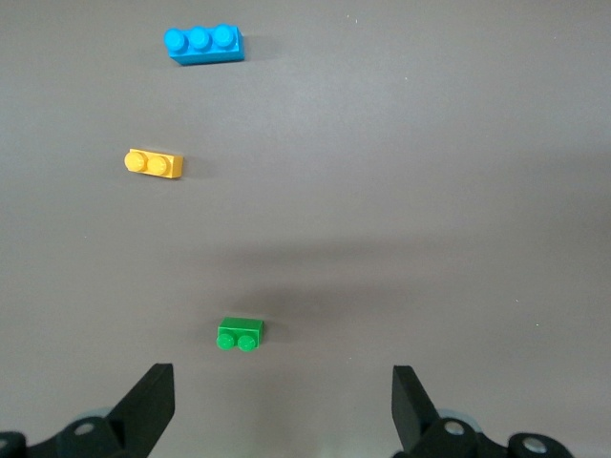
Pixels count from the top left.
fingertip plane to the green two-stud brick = 38.0 cm
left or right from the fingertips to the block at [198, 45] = left
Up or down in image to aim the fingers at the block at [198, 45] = up
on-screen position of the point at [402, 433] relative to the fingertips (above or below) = below
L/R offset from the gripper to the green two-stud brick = left 8.9 cm
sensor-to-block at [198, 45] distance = 47.0 cm
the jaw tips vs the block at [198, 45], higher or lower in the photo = lower
